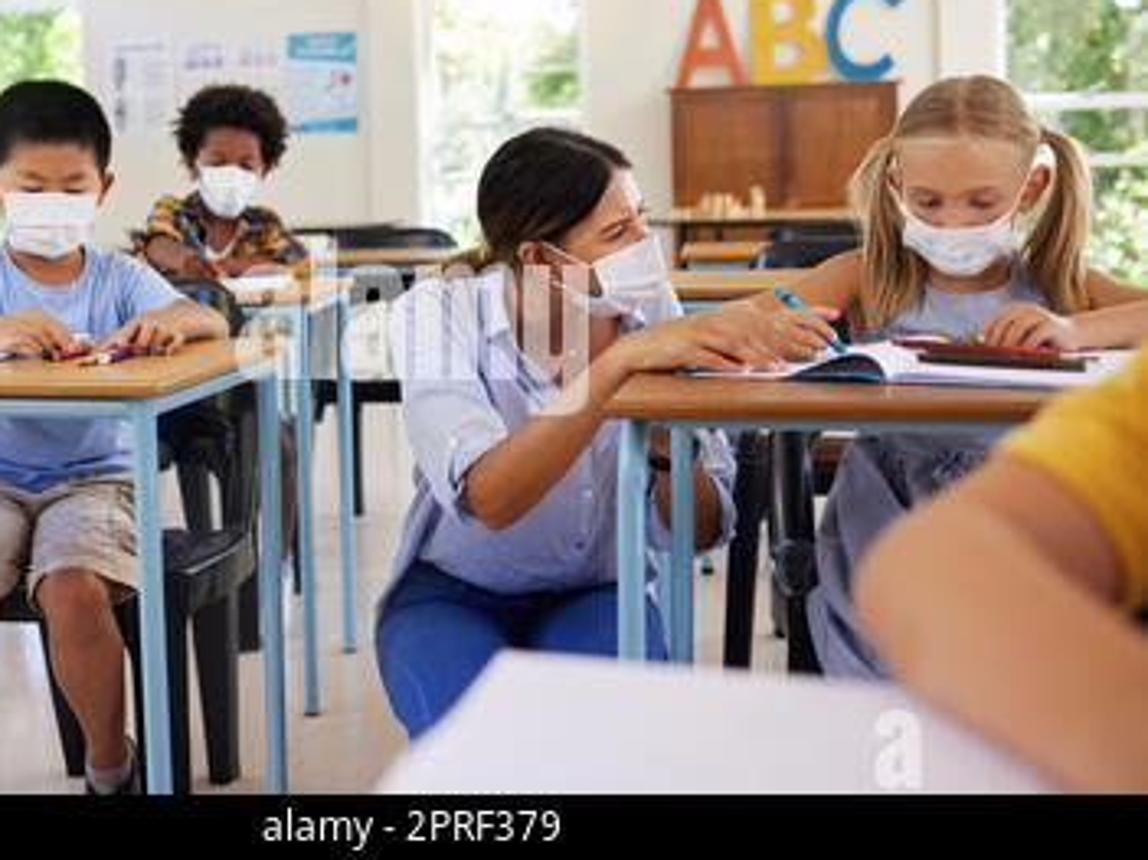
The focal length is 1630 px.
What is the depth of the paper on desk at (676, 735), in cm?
67.0
